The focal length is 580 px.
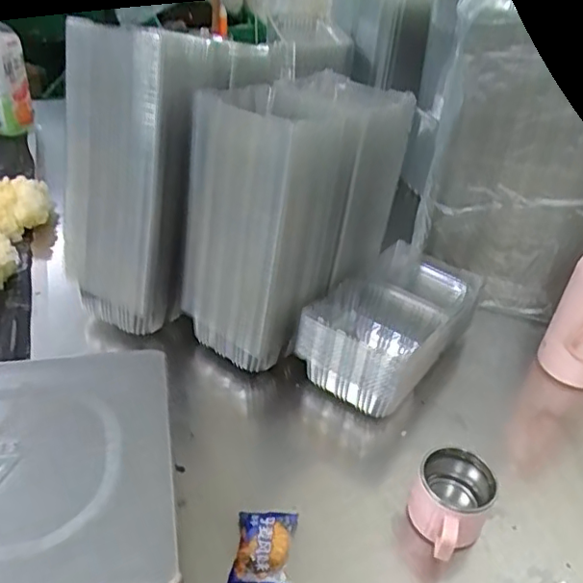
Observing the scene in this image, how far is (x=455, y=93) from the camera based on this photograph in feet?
2.214

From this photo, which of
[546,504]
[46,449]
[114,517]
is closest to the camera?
[114,517]

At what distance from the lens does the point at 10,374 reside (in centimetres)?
48.4

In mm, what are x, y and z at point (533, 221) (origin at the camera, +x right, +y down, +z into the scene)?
(300, -87, 718)

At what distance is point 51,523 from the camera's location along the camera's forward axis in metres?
0.381

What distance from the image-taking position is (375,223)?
2.312ft

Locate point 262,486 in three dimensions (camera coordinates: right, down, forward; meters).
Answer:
(-0.034, 0.227, 0.673)

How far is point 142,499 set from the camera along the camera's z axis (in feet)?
1.289

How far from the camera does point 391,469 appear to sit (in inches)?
26.32

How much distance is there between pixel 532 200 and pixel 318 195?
301 millimetres

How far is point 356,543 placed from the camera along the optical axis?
0.522 meters

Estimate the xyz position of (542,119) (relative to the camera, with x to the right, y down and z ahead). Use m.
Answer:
(0.284, -0.195, 0.656)

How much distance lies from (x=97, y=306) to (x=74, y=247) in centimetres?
7.9

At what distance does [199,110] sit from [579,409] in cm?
56.6

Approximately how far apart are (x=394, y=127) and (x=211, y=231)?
234 mm

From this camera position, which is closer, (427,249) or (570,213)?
(570,213)

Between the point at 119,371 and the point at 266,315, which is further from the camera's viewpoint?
the point at 266,315

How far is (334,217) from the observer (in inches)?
24.53

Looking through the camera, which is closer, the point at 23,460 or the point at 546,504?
the point at 23,460

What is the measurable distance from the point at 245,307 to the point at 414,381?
19.6 centimetres

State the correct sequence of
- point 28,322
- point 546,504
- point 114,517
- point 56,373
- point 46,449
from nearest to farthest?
point 114,517
point 46,449
point 56,373
point 546,504
point 28,322

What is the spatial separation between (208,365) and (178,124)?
272mm

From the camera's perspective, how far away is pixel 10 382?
477 millimetres
